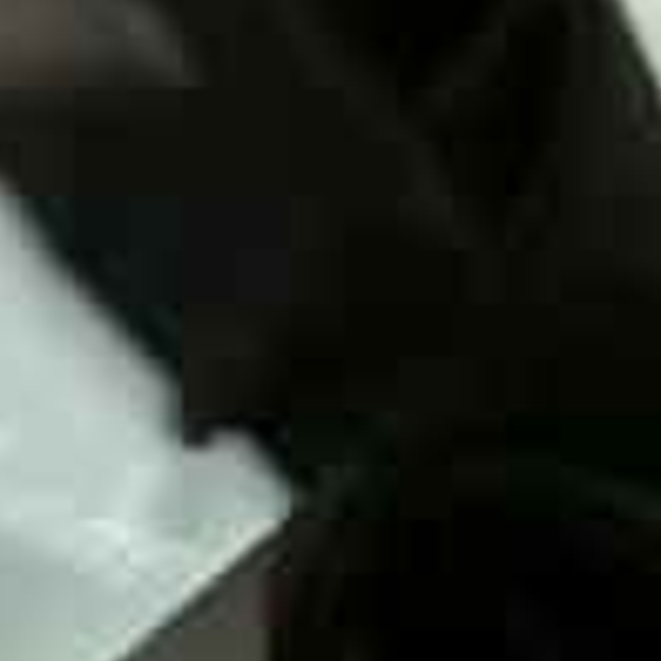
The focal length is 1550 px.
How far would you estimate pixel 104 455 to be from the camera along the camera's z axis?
544mm

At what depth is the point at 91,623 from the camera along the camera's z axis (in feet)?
1.769

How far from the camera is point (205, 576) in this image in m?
0.516

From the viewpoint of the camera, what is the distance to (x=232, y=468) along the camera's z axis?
514 millimetres

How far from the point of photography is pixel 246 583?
0.575 ft

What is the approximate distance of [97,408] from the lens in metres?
0.547

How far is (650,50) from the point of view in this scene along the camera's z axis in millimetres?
458

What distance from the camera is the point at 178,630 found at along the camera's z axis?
0.161 metres
